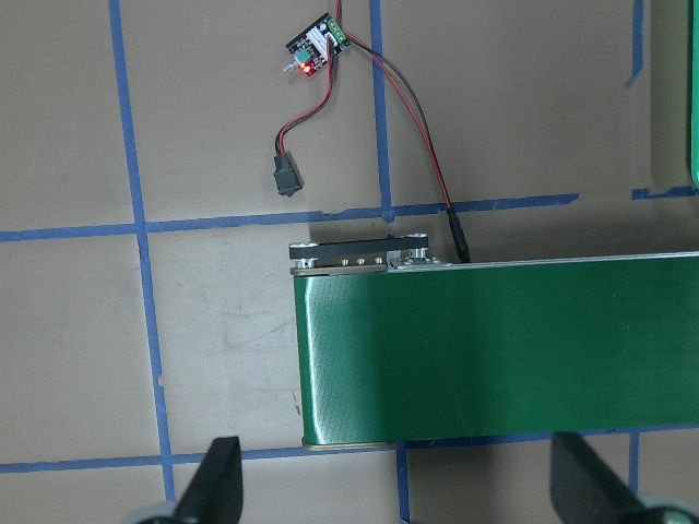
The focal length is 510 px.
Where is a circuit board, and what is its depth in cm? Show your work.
Location: (307, 48)
Edges: (294, 64), (339, 27)
Size in pixels = √((339 − 294)² + (64 − 27)²) = 58 px
Real size ≈ 5.3 cm
Depth = focal length × real size / size in pixels = 510 × 5.3 / 58 = 46.6 cm
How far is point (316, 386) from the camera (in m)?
0.434
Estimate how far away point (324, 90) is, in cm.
47.6
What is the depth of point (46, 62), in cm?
47.1
